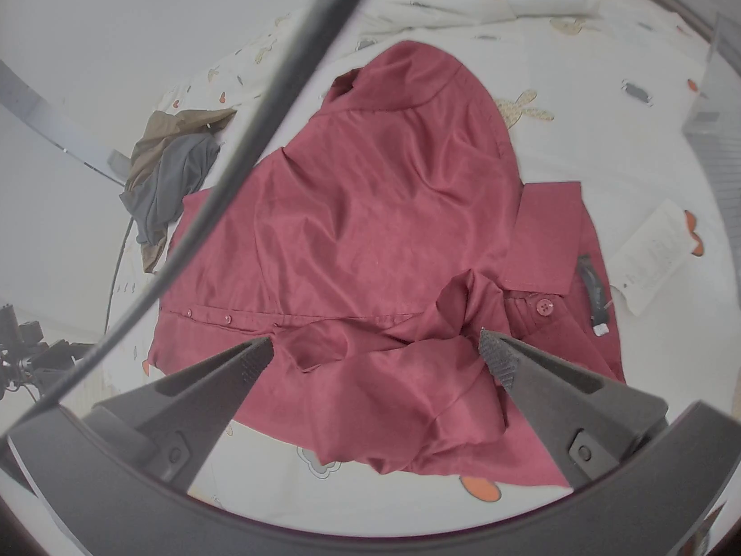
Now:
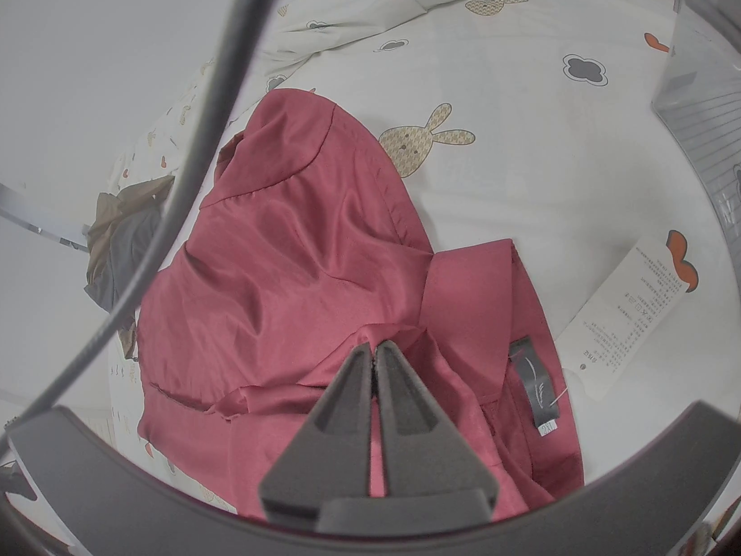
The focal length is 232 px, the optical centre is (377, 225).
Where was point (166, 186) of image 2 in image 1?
[226, 117]
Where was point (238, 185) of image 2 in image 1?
[364, 102]
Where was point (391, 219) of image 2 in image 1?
[498, 150]
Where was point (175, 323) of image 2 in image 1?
[235, 228]
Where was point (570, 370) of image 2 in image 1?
[615, 287]
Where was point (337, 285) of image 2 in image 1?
[433, 200]
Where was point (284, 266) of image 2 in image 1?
[387, 178]
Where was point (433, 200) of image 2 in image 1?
[520, 151]
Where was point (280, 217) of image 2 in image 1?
[397, 135]
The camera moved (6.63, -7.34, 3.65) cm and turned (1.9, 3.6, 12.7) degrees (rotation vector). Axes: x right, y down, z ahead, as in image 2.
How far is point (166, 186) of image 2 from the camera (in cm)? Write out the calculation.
Same point in image 1: (226, 117)
Lens distortion: too large to triangulate
Depth by eye ≈ 50.6 cm
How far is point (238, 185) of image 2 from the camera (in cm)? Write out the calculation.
Same point in image 1: (364, 102)
Lens distortion: too large to triangulate
Depth by eye ≈ 17.8 cm
